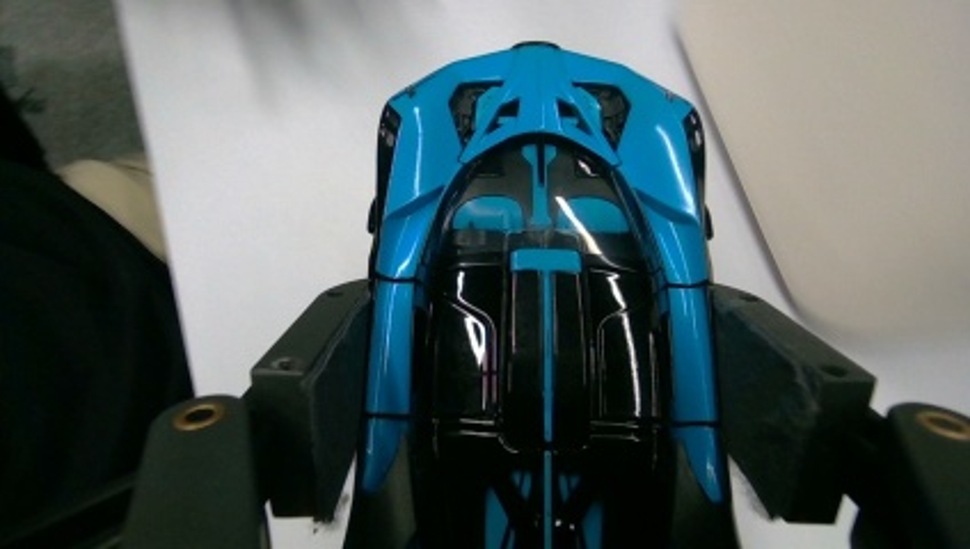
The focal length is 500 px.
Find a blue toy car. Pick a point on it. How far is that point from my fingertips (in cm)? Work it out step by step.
Where the fingertips would meet: pixel (523, 303), depth ≈ 11.2 cm
Blue toy car: pixel (541, 367), depth ≈ 8.3 cm
Forward = object depth - fingertip depth = 8.3 - 11.2 = -2.9 cm
Right of the fingertips ≈ 0.1 cm
Down from the fingertips ≈ 0.9 cm
Distance = √(forward² + right² + down²) = √((-2.9)² + 0.1² + 0.9²) = 3.0 cm
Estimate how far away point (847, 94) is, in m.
0.307
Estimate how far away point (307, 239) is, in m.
0.244
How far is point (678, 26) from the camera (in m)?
0.327
